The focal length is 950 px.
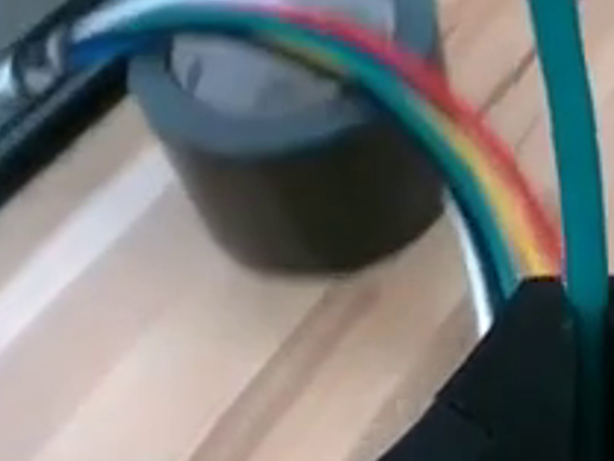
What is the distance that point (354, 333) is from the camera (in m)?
0.335

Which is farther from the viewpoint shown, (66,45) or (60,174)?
(60,174)

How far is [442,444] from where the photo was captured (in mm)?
67

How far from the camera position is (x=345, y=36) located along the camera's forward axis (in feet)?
0.947

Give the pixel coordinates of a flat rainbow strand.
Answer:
[415, 118]

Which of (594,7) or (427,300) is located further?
(594,7)

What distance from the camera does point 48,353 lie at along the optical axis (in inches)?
14.23

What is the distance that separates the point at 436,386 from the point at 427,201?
0.066 m

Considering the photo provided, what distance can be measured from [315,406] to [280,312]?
40 millimetres

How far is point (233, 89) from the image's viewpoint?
321 mm

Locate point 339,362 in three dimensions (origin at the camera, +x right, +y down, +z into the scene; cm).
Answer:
(1.2, 4.4, 33.0)

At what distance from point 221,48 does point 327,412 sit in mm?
127

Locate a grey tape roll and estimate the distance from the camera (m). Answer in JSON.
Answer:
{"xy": [274, 107], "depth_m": 0.309}

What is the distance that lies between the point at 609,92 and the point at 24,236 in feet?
0.783

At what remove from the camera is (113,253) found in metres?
0.382

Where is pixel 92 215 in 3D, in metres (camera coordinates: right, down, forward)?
(-0.082, -0.007, 0.395)

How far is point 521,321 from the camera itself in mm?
89

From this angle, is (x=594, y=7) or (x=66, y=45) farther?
(x=594, y=7)

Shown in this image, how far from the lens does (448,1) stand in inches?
16.66
